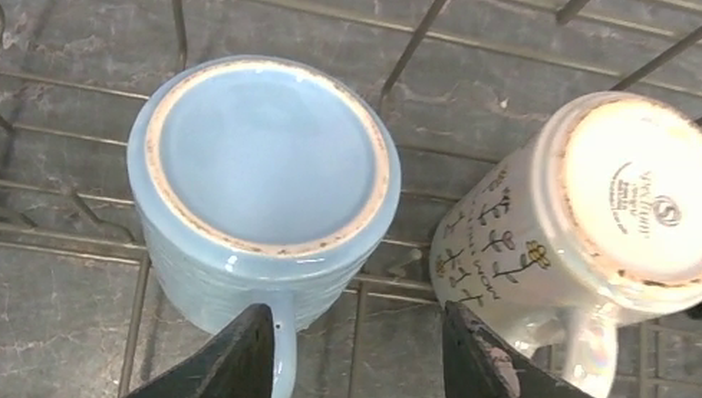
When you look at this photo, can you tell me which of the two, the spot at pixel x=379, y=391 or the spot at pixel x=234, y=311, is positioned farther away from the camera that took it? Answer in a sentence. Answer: The farther one is the spot at pixel x=379, y=391.
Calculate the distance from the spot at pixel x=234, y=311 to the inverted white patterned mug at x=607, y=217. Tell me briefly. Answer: Roughly 141 mm.
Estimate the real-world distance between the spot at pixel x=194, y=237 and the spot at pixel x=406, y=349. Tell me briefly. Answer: Somewhere around 178 mm.
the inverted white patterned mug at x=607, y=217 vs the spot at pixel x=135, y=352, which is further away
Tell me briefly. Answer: The spot at pixel x=135, y=352.
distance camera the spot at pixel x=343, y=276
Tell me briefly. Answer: 233 mm, roughly.
